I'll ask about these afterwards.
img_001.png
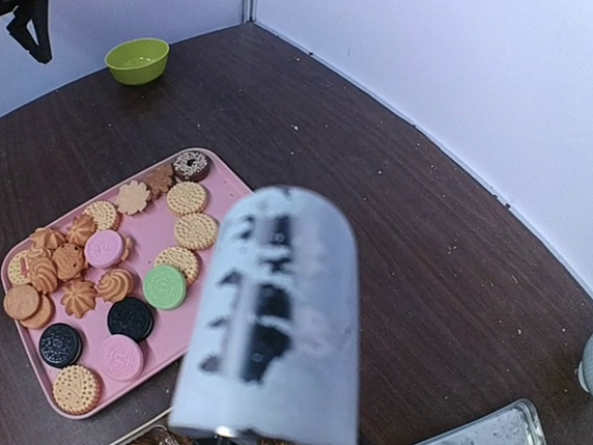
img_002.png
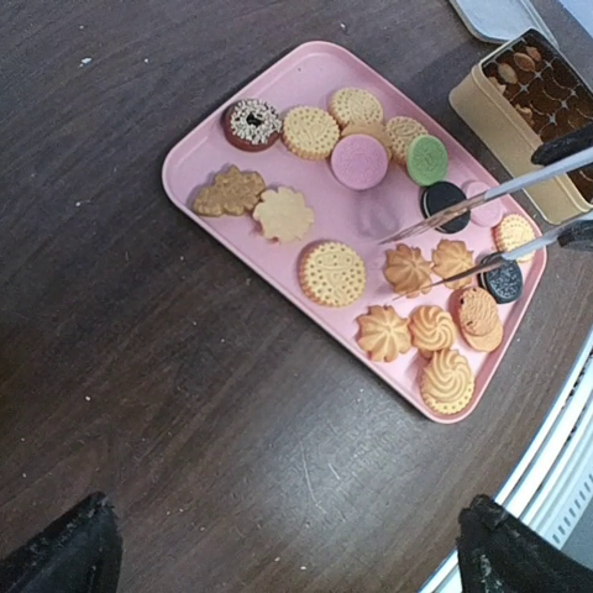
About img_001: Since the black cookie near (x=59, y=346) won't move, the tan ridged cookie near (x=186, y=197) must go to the left in the image to meet it.
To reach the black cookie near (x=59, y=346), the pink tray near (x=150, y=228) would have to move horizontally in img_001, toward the left.
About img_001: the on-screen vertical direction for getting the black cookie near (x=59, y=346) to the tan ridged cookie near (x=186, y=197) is up
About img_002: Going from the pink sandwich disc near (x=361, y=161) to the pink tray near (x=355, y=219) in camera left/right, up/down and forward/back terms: 0.6 cm left, 4.7 cm down and 0.6 cm forward.
